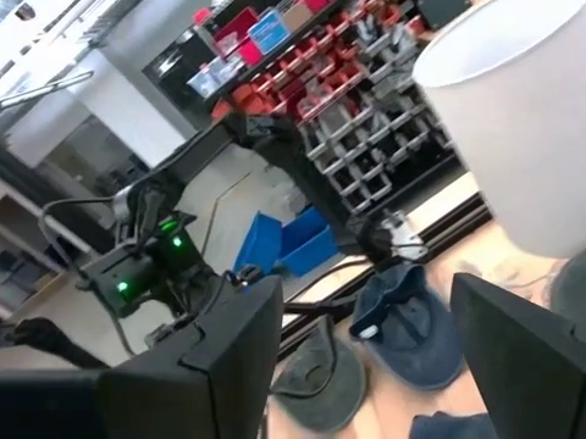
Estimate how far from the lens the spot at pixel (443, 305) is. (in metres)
About 0.624 metres from the camera.
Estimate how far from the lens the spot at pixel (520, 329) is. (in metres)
About 0.070 metres from the camera.
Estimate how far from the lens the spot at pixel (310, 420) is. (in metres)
About 0.702 metres from the camera.
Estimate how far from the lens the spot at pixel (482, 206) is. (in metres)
About 0.782 metres from the camera.
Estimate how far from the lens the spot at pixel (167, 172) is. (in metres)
About 0.536 metres from the camera.
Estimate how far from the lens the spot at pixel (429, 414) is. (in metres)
About 0.570 metres from the camera.
